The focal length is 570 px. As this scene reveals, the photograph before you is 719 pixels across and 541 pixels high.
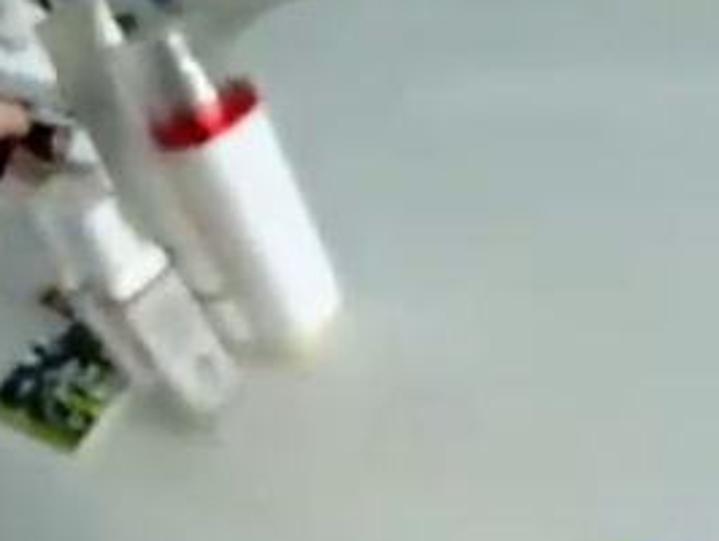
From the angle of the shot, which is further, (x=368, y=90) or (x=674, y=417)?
(x=368, y=90)

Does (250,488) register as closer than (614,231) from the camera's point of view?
Yes

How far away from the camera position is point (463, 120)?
416mm

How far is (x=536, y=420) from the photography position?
208mm

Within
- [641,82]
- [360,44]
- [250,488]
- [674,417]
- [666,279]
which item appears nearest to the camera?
[674,417]

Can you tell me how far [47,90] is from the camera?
0.354 m

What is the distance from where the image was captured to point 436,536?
182mm

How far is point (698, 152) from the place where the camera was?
12.03 inches

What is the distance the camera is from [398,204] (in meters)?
0.350

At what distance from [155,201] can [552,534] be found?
20.6cm

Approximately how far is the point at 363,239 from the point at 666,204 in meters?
0.174

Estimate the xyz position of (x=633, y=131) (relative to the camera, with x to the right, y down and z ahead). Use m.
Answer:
(0.184, -0.092, 0.343)

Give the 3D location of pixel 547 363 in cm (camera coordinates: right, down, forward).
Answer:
(7.8, 3.7, 22.6)

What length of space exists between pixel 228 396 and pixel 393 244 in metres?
0.125

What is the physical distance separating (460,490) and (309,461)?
0.208ft

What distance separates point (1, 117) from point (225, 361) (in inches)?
10.44

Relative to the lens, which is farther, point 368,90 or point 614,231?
point 368,90

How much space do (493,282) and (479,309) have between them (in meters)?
0.018

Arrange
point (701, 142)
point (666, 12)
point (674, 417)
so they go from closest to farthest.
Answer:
point (674, 417), point (701, 142), point (666, 12)

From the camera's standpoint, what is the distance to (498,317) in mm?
254

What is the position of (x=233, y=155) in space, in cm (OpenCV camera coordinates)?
(-4.6, -4.3, 20.8)

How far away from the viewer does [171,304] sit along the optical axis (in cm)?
21.7

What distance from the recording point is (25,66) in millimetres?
335
